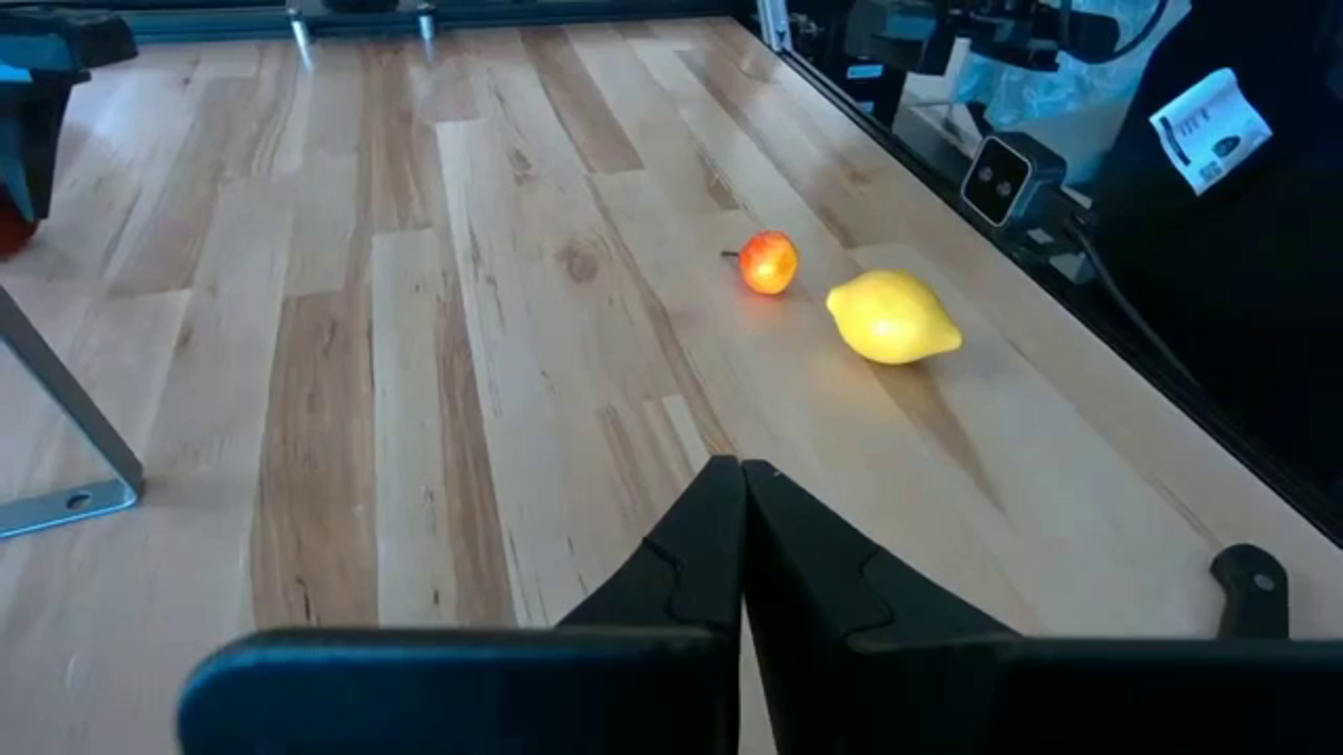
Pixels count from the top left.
Estimate the width of the small orange fruit near x=766, y=265: is it above 5 cm?
no
As the camera sees it, how much left or right, up or down, and forward or back does the lemon near x=894, y=317 need to travel to get to the small orange fruit near x=766, y=265? Report lengths in centimetres. A rough figure will do.
left 5 cm / up 3 cm / forward 4 cm
